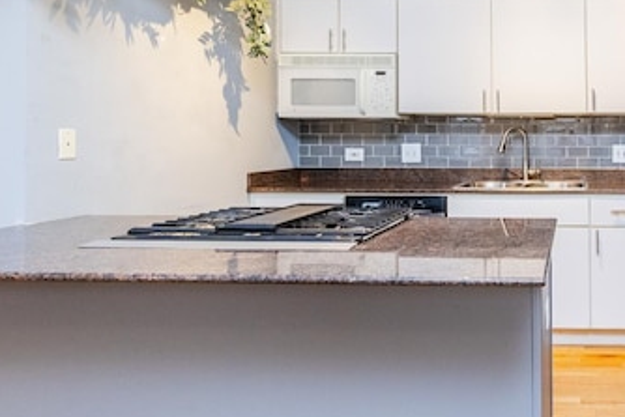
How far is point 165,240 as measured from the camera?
6.21 feet

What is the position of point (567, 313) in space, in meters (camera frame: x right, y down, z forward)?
(1.39, 0.57, 4.26)

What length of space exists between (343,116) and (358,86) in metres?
0.20

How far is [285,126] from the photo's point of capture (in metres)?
4.79

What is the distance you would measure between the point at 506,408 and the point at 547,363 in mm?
695

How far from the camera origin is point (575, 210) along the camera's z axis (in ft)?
13.9

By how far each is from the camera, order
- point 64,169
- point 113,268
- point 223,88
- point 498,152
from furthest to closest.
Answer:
point 498,152
point 223,88
point 64,169
point 113,268

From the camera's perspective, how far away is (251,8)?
12.1ft

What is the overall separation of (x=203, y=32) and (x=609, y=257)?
8.00 feet

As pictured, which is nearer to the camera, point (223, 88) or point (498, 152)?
point (223, 88)

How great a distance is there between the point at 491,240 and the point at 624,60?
2.94 metres

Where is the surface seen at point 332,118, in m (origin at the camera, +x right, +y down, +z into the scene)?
(0.12, -0.54, 4.70)

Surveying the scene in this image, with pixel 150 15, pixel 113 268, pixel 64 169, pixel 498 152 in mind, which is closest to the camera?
pixel 113 268

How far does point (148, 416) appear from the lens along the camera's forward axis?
5.71ft

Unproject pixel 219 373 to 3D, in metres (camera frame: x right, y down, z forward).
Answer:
(-0.20, 0.35, 1.71)

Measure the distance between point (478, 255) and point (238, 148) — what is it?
8.50 feet

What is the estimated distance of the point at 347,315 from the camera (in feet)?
5.43

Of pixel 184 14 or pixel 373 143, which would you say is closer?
pixel 184 14

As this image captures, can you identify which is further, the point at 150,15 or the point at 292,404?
the point at 150,15

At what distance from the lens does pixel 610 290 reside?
4217 millimetres

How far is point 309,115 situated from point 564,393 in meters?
2.08

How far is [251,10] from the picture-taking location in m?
3.71

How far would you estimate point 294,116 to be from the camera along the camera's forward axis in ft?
15.1
